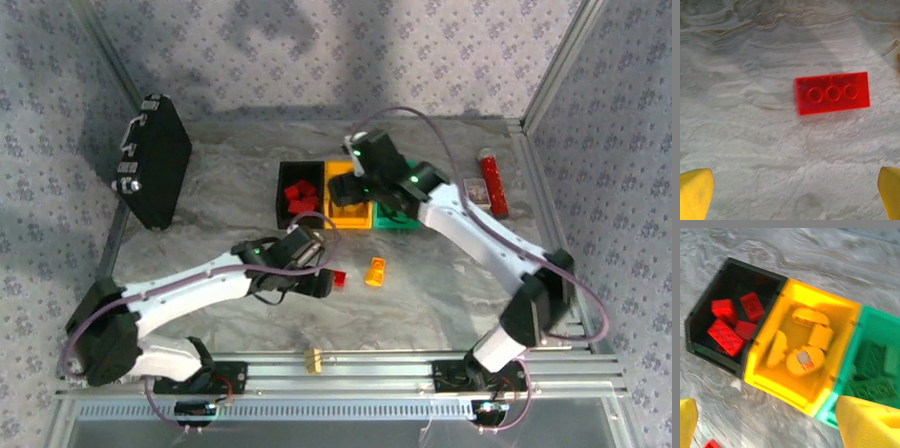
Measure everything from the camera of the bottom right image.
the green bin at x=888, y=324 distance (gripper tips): 25.6 centimetres.
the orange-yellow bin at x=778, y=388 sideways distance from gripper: 2.0 centimetres right.
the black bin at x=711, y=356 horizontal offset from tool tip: 9.2 centimetres left.
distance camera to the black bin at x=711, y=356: 30.9 centimetres.
